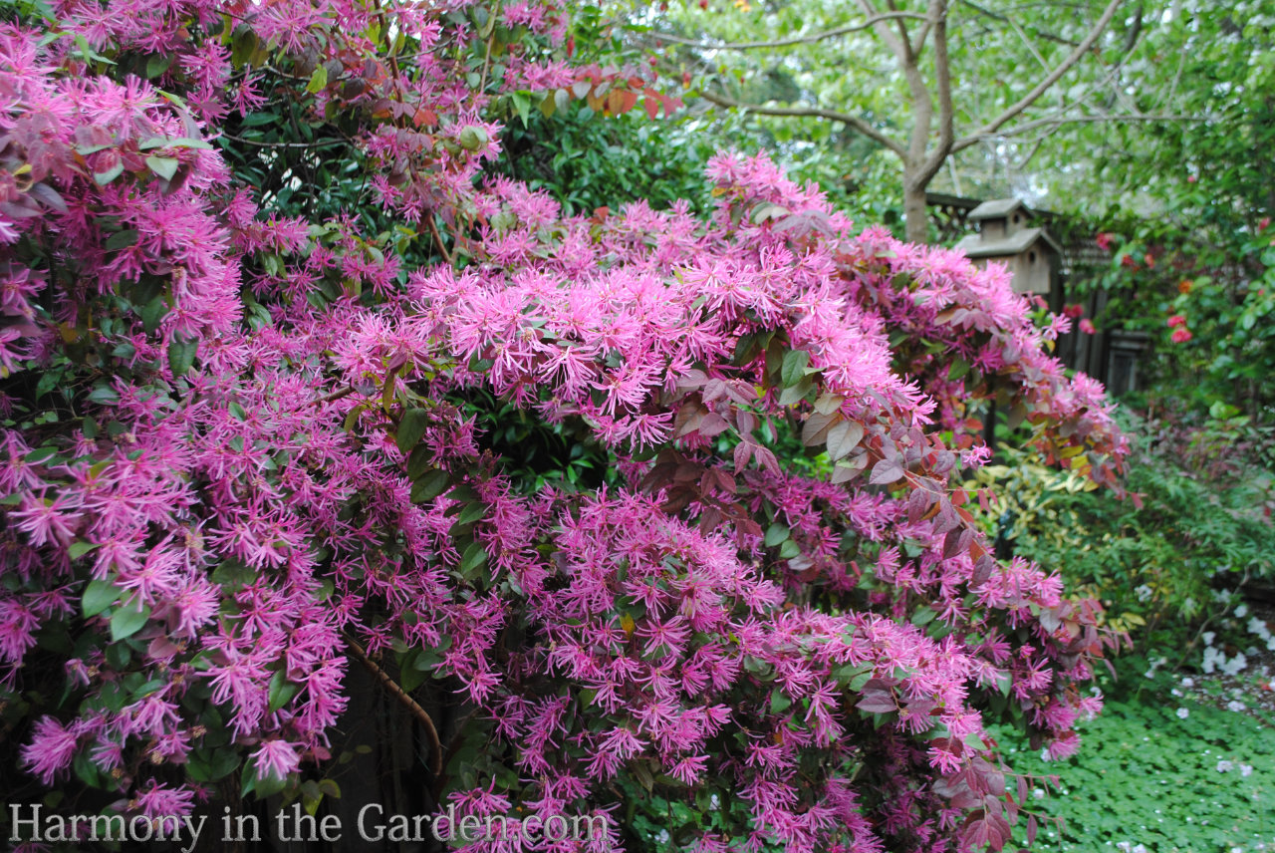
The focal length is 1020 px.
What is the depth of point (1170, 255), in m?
3.643
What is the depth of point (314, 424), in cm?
144.7
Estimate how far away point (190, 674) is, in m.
1.218
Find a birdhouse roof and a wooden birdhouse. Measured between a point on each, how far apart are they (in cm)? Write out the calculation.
Birdhouse roof: pixel (1006, 244), depth ≈ 295.1 cm
Wooden birdhouse: pixel (1014, 245), depth ≈ 292.5 cm
Difference across the image ≈ 1.5 cm
Depth difference = 295.1 - 292.5 = 2.6 cm
Straight-line distance = sqrt(difference across the image^2 + depth difference^2) = sqrt(1.5^2 + 2.6^2) = 3.0 cm
